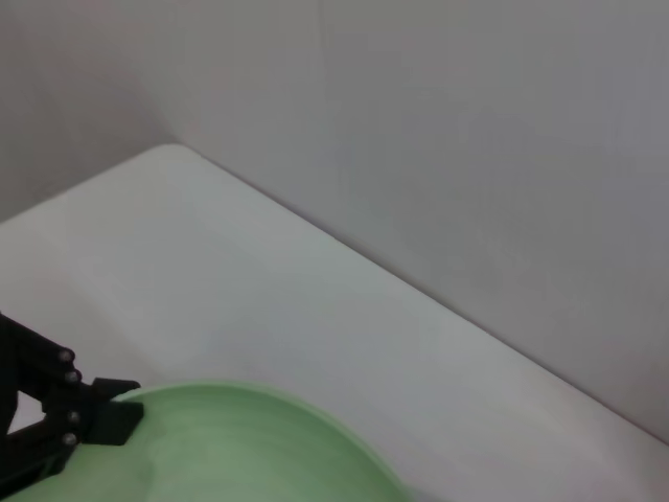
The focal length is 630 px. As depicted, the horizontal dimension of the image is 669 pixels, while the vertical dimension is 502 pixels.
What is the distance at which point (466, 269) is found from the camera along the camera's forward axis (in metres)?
0.484

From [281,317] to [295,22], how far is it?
232mm

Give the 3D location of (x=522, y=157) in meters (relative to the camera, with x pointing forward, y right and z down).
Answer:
(0.384, 0.109, -0.057)

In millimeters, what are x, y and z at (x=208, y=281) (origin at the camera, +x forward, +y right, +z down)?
(565, -119, 26)

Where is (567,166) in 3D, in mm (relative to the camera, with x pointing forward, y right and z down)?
(366, 129, -49)

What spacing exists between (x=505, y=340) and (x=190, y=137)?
407 mm

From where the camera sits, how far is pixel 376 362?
0.484 m

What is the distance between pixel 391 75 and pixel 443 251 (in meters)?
0.147

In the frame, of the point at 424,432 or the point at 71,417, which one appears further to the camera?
the point at 424,432

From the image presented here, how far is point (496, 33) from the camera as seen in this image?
0.342 meters

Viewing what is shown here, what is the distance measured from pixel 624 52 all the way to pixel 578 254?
0.137m

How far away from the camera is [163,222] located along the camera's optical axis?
637mm

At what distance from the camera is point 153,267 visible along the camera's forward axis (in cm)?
58.3

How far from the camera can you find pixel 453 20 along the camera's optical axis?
35.5 centimetres

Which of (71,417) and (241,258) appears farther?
(241,258)

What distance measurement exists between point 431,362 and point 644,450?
0.497 feet

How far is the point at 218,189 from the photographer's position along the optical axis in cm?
67.6

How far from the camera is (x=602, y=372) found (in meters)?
0.441

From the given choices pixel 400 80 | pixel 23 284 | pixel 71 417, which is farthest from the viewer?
pixel 23 284

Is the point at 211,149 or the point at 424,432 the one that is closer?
the point at 424,432

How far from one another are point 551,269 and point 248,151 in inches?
12.91

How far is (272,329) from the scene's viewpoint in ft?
1.699

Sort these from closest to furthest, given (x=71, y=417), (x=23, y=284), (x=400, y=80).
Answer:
(x=71, y=417) → (x=400, y=80) → (x=23, y=284)
